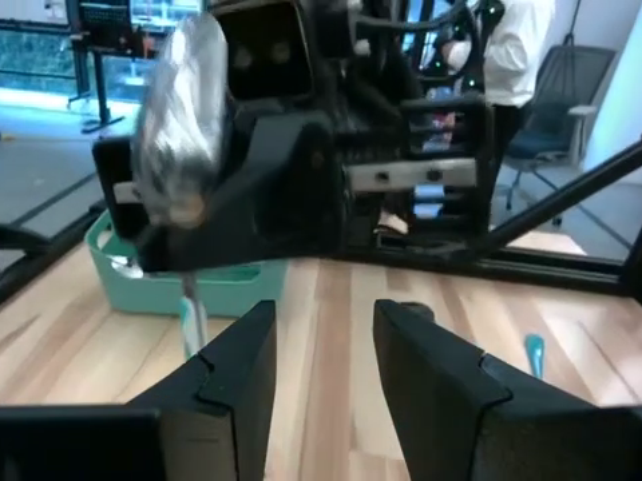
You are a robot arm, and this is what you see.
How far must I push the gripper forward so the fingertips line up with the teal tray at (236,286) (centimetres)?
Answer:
28.5 cm
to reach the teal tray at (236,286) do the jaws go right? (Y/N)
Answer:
N
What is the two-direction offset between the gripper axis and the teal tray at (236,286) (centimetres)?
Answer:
left by 6.0 cm, down by 12.6 cm
